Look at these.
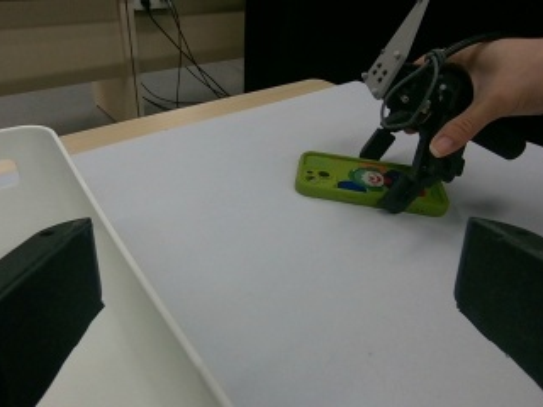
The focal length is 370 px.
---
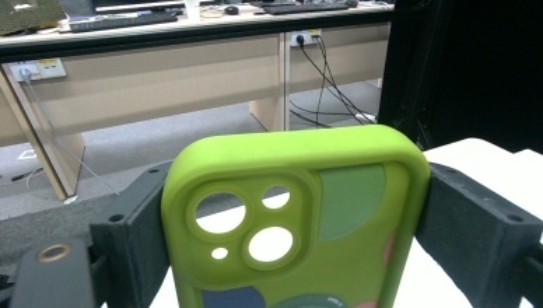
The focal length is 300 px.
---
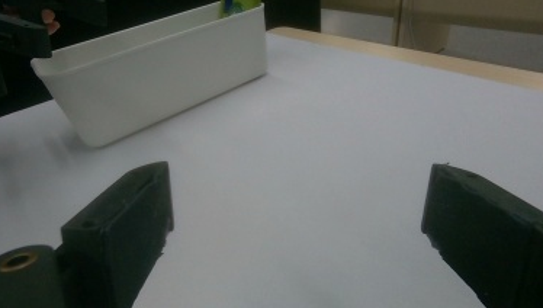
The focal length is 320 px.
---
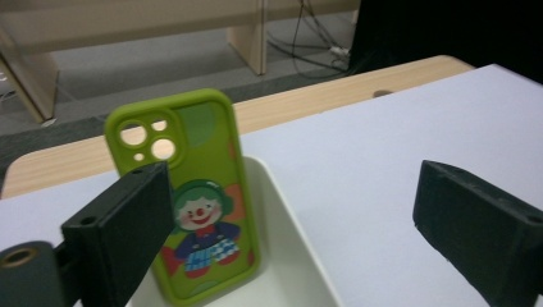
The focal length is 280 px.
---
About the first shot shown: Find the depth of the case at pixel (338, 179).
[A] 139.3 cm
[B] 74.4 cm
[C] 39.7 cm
C
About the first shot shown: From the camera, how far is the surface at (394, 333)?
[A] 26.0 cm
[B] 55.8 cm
A
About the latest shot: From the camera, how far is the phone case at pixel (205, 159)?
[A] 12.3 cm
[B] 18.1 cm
B
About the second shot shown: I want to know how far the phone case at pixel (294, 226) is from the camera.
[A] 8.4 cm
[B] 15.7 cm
A
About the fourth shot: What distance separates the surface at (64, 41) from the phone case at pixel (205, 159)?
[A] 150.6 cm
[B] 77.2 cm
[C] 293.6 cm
A
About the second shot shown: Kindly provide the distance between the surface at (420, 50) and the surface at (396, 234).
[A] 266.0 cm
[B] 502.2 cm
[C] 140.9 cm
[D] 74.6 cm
C
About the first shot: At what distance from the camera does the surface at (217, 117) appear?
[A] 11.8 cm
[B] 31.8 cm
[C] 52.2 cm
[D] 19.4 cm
C
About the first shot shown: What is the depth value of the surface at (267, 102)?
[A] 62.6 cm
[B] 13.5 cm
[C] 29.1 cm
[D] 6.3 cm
A
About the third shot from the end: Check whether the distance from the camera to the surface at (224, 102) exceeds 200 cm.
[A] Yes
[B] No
B
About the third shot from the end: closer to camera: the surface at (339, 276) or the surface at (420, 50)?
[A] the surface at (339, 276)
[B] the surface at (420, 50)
A
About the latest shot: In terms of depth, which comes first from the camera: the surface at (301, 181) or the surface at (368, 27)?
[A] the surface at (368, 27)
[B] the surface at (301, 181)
B
